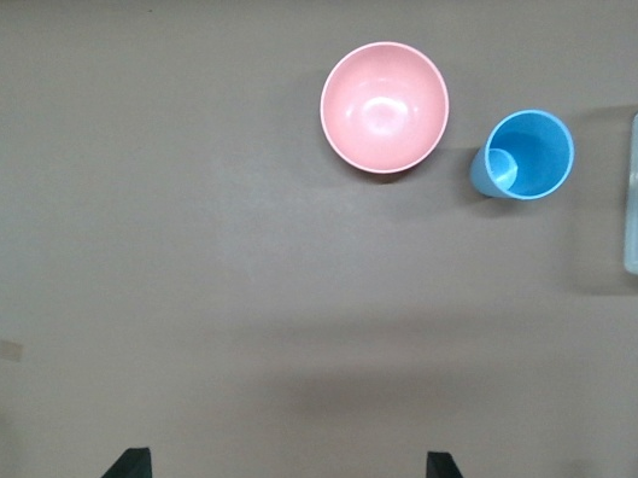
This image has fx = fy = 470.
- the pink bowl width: 136 millimeters
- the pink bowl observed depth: 527 millimeters
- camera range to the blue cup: 508 millimeters
